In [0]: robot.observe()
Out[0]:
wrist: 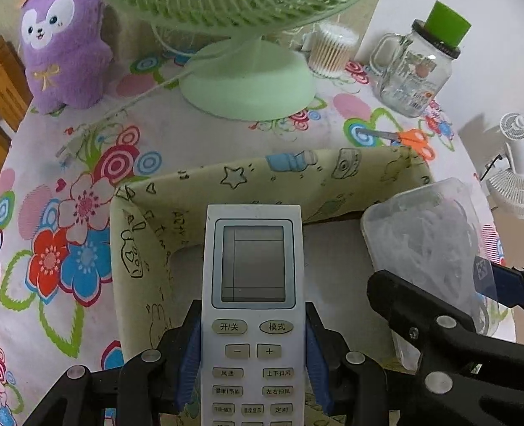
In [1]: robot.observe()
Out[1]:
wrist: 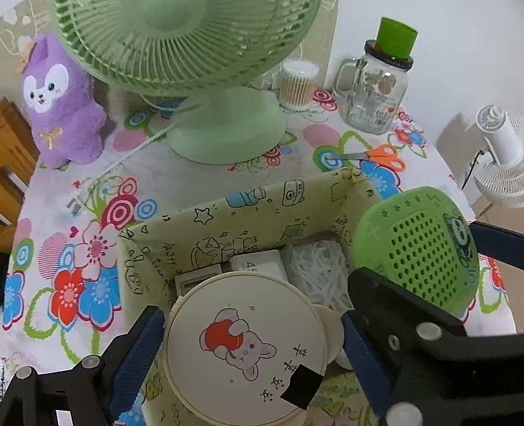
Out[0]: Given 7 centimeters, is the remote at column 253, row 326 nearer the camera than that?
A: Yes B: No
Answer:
B
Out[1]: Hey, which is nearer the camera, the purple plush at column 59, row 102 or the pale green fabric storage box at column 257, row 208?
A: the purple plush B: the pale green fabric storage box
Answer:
B
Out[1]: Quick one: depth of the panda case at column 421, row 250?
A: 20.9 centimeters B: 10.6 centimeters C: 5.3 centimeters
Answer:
B
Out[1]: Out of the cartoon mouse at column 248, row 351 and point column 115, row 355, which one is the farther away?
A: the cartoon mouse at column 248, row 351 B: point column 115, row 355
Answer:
A
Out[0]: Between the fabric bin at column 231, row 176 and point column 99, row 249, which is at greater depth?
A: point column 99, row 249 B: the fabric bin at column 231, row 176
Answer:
A
